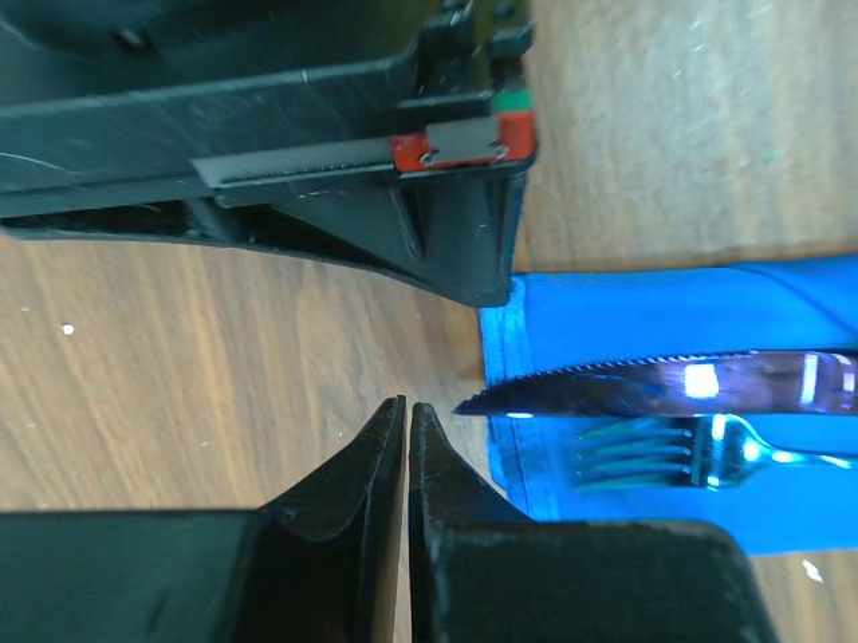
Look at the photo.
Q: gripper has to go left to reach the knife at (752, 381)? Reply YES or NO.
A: NO
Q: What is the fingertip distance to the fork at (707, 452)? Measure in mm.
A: ~90 mm
